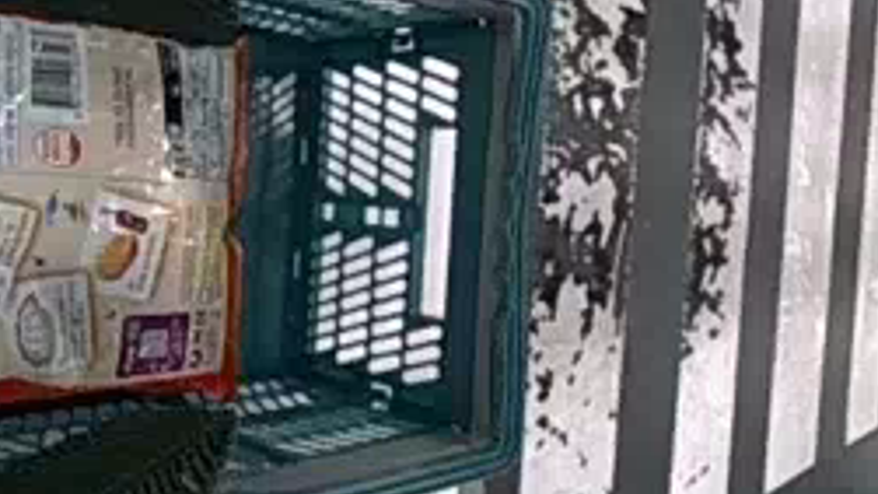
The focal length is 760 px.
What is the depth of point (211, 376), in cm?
34.5
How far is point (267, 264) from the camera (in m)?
0.408
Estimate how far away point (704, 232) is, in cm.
237.7
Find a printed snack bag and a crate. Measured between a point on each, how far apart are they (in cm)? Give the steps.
Printed snack bag: at (57, 152), depth: about 28.4 cm
Crate: at (397, 36), depth: about 37.6 cm
Difference across the image: about 13.2 cm
Depth difference = 37.6 - 28.4 = 9.2 cm
Total distance = sqrt(difference across the image^2 + depth difference^2) = sqrt(13.2^2 + 9.2^2) = 16.1 cm
